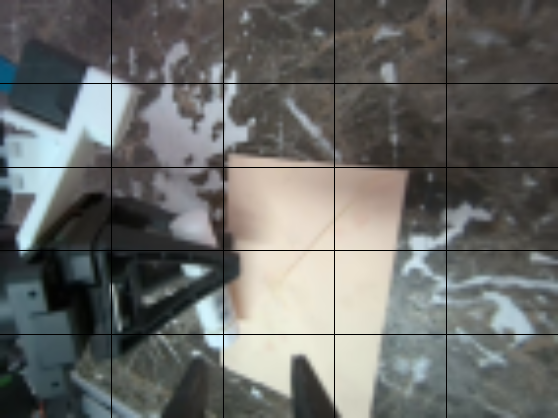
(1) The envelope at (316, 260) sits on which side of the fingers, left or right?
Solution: right
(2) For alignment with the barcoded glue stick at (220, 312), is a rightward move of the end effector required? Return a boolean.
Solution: False
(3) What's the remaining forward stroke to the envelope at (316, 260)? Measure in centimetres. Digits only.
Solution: 7.7
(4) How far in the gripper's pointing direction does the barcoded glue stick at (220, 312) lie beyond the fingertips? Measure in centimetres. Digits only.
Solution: 6.7
